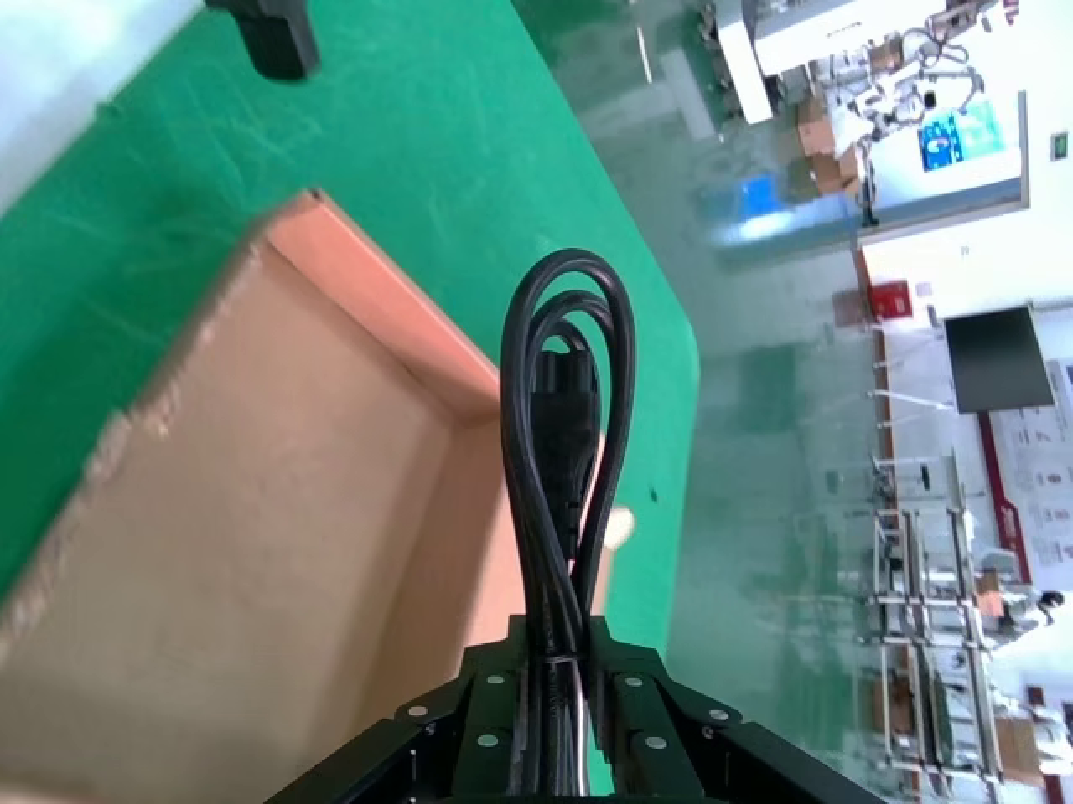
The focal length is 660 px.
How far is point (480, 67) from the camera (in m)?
0.51
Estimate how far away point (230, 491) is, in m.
0.30
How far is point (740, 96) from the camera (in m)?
3.83
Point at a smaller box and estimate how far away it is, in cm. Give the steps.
Pixel: (813, 124)
Endpoints: (808, 100), (821, 153)
Size in the image = √((821 - 808)² + (153 - 100)²) = 55 px
Physical size ≈ 44.4 cm
Distance = focal length · physical size / size in the image = 660 · 44.4 / 55 = 532.8 cm
